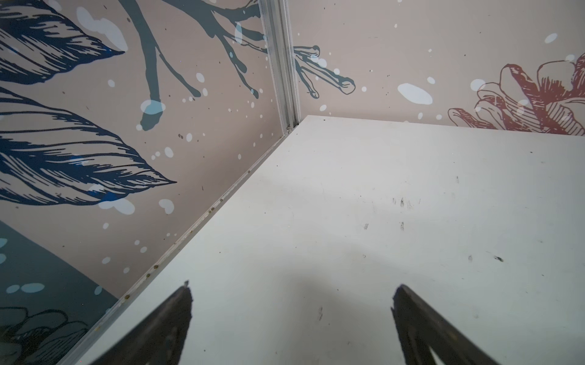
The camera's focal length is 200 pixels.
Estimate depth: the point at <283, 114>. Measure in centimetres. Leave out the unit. 52.4
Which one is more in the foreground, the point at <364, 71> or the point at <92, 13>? point at <92, 13>
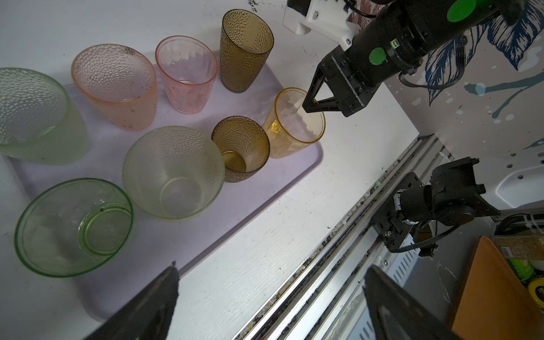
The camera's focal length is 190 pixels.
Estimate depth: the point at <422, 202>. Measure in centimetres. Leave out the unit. 35.8
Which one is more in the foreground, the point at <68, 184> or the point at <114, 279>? point at <68, 184>
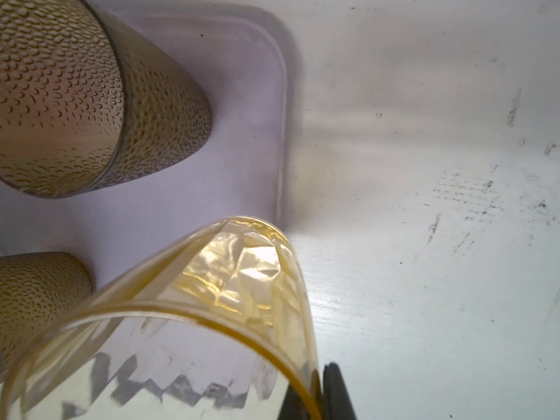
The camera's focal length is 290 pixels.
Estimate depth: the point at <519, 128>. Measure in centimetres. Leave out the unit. 16.7
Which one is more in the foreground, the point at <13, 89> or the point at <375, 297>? point at <13, 89>
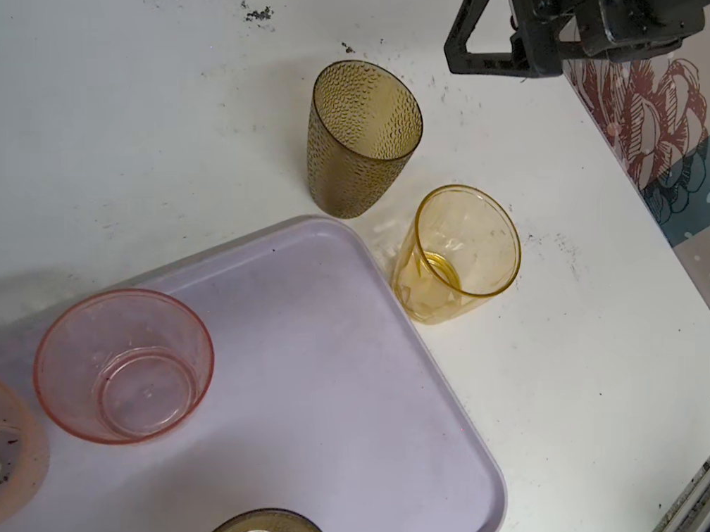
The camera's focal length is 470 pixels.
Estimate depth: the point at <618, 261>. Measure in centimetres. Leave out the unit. 48.0
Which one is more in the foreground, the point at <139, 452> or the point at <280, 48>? point at <139, 452>
